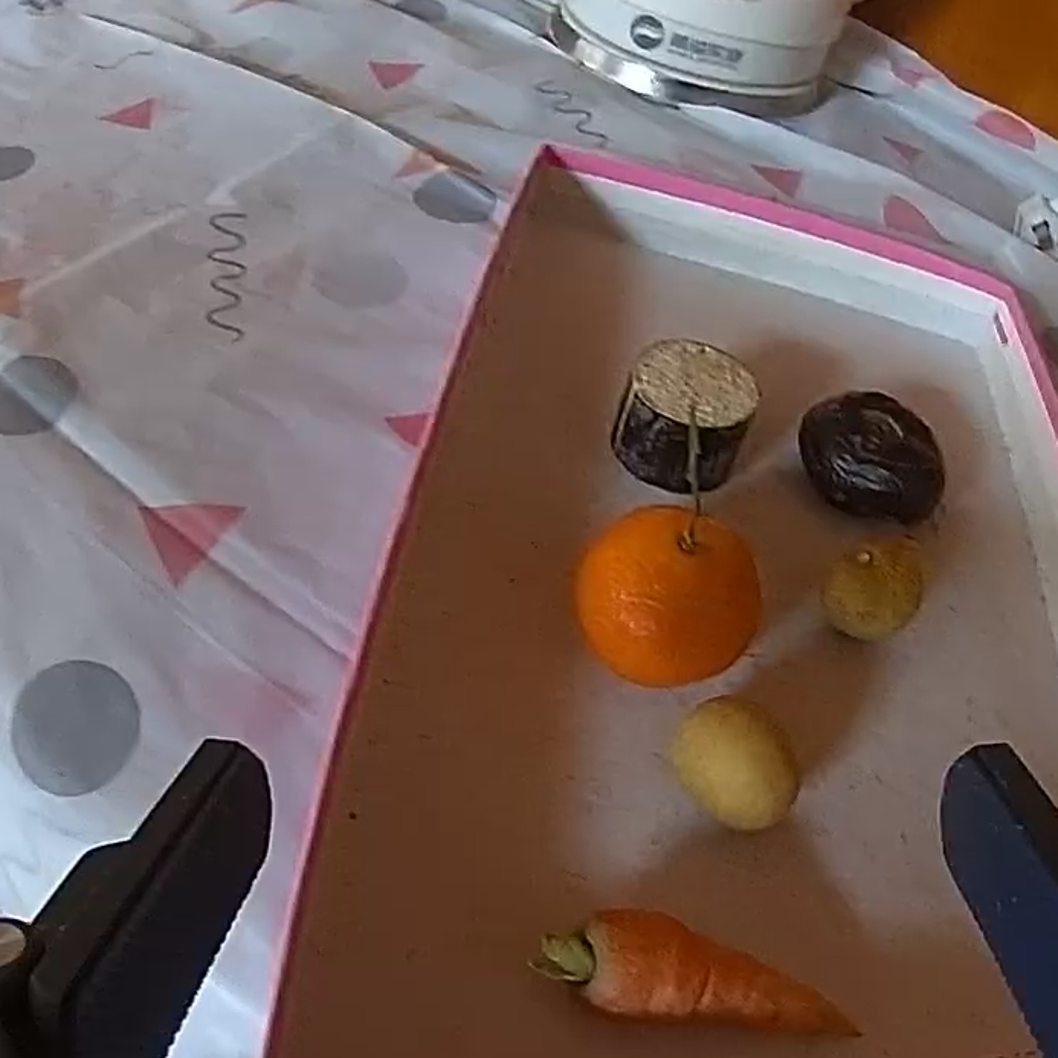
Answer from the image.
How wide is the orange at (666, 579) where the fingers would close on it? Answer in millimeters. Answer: 39 mm
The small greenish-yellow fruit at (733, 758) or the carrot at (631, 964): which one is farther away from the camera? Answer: The small greenish-yellow fruit
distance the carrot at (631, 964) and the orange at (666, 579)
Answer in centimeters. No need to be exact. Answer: 8 cm
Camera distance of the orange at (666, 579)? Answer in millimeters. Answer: 193 mm
